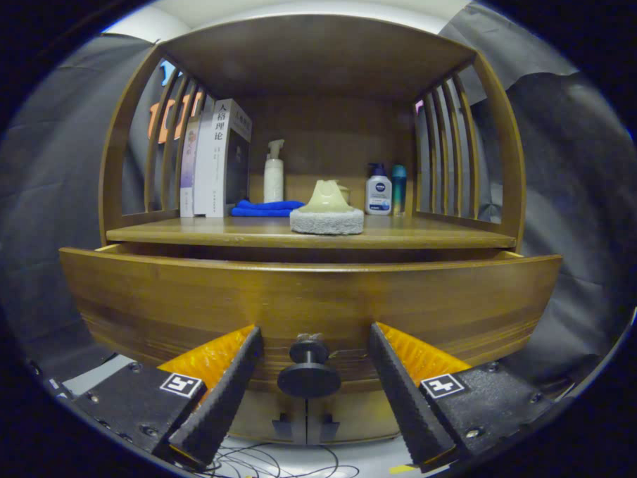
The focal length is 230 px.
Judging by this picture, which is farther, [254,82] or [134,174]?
[134,174]

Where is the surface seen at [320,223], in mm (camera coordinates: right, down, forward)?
(2, -16, 200)

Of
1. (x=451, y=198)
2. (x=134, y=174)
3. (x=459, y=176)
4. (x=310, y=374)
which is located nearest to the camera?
(x=310, y=374)

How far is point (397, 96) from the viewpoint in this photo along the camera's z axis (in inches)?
17.26

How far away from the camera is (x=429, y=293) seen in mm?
143

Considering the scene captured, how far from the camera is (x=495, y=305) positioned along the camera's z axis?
0.150m

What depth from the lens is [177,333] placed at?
14.2 centimetres

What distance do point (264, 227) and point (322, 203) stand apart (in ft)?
0.289

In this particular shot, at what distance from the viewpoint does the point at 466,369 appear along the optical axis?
6.6cm

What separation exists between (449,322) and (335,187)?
6.85 inches

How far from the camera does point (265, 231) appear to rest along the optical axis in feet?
0.724

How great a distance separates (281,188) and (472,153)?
1.311ft

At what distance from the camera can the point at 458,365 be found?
7.7cm

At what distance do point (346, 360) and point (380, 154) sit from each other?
52.9 centimetres

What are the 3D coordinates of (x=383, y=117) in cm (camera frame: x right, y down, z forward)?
(17.1, -36.7, 49.6)

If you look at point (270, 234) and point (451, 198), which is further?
point (451, 198)

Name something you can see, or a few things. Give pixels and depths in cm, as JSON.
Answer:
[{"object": "handle", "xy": [309, 379], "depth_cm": 10.2}, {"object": "blue cloth", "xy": [265, 208], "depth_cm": 39.7}, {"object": "white spray bottle", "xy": [274, 176], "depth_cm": 48.0}, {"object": "white lotion bottle", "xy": [378, 191], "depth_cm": 50.8}]

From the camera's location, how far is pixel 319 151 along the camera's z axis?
51.8 centimetres
